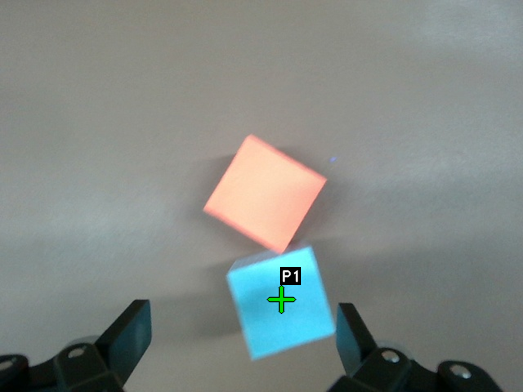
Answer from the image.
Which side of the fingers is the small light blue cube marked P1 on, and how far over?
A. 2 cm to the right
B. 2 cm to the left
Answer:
A
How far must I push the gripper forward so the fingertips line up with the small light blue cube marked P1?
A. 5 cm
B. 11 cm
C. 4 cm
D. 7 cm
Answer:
A
